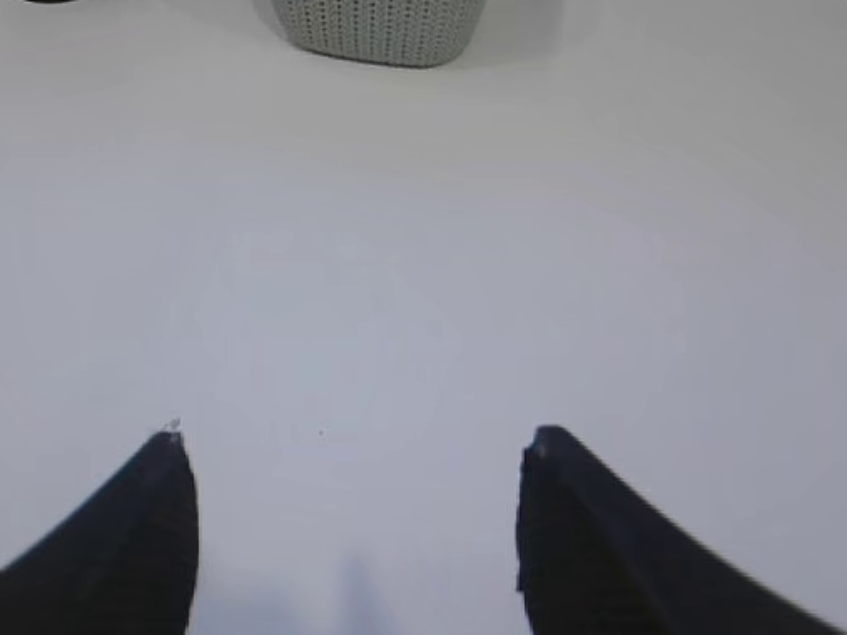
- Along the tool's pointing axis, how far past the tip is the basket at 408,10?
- Approx. 16.3in.
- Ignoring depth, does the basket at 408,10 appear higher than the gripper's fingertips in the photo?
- Yes.
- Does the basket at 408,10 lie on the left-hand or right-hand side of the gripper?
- Right.
